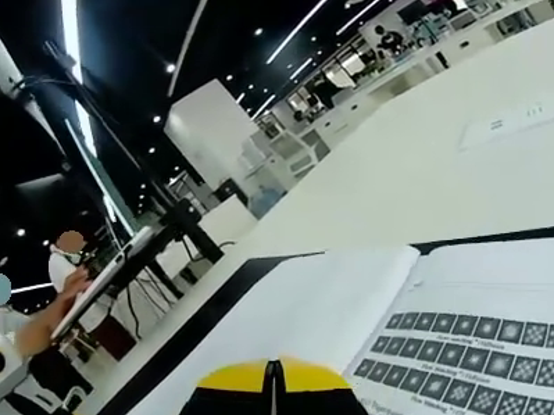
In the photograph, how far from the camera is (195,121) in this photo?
14.455ft

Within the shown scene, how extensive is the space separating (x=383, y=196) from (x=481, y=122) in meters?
0.134

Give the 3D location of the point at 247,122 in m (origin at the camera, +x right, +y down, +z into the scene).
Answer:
(-0.475, -1.412, 4.714)

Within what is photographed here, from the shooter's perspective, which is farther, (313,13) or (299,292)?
(313,13)

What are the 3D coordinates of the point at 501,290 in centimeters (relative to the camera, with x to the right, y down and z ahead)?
(8.4, 2.9, 8.2)

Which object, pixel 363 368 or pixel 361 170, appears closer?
pixel 363 368

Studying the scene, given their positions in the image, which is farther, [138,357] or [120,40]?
[120,40]

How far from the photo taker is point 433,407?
0.214 ft

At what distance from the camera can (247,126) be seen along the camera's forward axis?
184.39 inches

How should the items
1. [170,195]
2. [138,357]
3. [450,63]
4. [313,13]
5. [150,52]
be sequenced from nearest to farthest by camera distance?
[138,357] < [170,195] < [450,63] < [150,52] < [313,13]

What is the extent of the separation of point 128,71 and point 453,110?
12.864ft

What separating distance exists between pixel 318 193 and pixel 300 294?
267 mm

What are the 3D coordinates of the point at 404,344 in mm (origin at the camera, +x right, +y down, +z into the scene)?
(50, 52, 97)

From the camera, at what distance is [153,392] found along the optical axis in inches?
8.59

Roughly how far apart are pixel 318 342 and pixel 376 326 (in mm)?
36

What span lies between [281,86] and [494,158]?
5682 millimetres

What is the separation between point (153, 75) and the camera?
360.4cm

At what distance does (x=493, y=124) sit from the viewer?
214mm

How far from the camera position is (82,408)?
31.2 centimetres

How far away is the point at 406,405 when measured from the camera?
0.073 meters

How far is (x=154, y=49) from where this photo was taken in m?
3.141

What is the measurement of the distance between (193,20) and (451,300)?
150.35 inches

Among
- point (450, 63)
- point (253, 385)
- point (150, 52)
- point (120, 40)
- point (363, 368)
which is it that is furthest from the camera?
point (150, 52)
